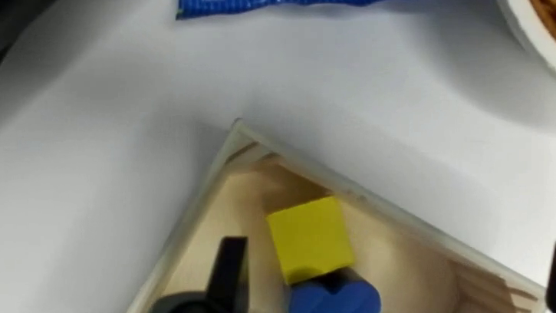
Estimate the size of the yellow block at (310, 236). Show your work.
Physical span ≈ 2.9 cm
Endpoints: (301, 205), (321, 275)
Span in the image = √((321 - 301)² + (275 - 205)²) = 73 px
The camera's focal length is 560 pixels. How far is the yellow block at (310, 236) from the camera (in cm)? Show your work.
Distance = focal length · physical span / span in the image = 560 · 2.9 / 73 = 22.2 cm
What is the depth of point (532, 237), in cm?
26.5
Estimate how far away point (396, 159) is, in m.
0.26
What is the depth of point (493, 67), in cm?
26.5
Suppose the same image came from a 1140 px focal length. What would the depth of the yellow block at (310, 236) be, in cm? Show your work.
Distance = focal length · physical span / span in the image = 1140 · 2.9 / 73 = 45.3 cm
